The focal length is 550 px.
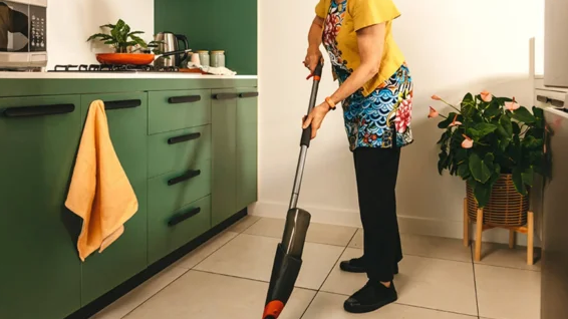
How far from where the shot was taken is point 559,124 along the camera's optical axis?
0.67 m

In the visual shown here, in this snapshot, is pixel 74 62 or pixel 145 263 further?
pixel 74 62

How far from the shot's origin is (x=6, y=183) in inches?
60.4

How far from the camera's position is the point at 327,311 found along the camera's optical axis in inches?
83.3

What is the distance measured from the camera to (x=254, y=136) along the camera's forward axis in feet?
11.2

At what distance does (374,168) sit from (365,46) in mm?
471

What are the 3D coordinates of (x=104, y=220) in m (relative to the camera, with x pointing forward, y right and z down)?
(1.85, -0.61, 0.21)

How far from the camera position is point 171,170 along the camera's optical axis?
8.04 feet

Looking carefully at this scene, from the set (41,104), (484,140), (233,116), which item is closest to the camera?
(41,104)

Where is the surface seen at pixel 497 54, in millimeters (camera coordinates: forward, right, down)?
(2924, 1117, -553)

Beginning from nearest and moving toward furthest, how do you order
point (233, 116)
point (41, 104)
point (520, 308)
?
point (41, 104) → point (520, 308) → point (233, 116)

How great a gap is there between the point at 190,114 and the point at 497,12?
1680mm

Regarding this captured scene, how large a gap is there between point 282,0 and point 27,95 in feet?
6.64

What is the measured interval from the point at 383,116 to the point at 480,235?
101 centimetres

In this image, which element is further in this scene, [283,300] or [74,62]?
[74,62]

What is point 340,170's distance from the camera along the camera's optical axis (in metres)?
3.30

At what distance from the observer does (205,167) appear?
280cm

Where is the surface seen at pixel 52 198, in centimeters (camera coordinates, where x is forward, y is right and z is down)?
(171, -73, 12)

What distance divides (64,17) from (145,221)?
1.16m

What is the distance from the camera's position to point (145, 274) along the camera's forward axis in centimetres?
240

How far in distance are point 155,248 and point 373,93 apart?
3.64 feet

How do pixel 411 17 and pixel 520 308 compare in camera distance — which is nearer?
pixel 520 308

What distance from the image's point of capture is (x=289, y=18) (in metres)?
3.30
